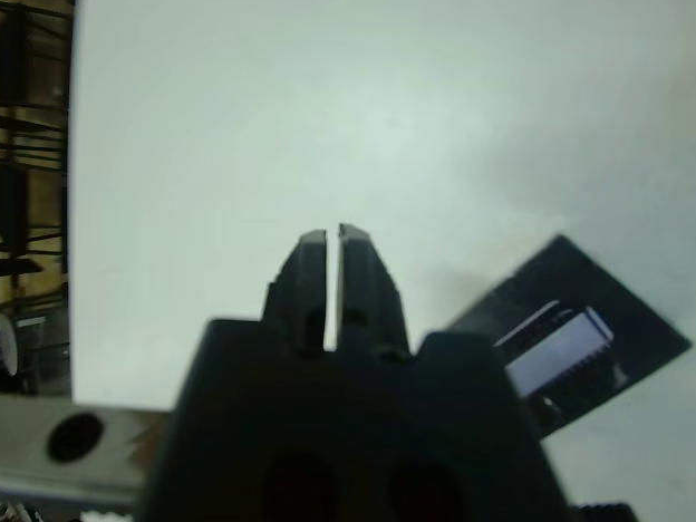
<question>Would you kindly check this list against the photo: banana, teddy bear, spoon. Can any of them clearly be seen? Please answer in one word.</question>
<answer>No</answer>
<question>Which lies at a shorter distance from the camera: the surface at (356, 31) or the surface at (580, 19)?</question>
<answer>the surface at (580, 19)</answer>
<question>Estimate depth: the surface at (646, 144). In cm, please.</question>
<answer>12.7 centimeters</answer>
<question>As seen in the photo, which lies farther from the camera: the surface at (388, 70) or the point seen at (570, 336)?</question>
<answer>the surface at (388, 70)</answer>
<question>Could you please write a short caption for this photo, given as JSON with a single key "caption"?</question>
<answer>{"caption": "A dark gripper over a white surface, with a dark square item at the lower right"}</answer>
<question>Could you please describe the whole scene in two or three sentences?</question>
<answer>A black two-fingered gripper points over a large, mostly bare white surface. At the lower right lies a dark, flat-looking square item with a pale, elongated shape on it. Dark furniture-like frames are visible beyond the left edge of the surface, and a metallic piece with a round dark hole is at the lower left.</answer>
